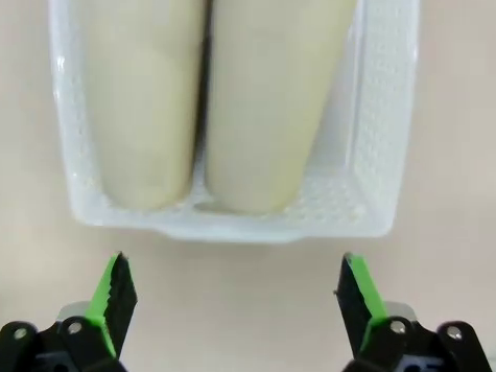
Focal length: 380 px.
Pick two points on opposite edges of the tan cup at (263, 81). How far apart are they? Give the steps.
True size ≈ 6.9 cm
Edge pixels: (210, 75), (328, 89)
Apparent size = √((328 - 210)² + (89 - 75)²) = 119 px
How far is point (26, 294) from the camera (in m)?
0.331
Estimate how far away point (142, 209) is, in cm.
24.3
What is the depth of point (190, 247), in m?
0.314
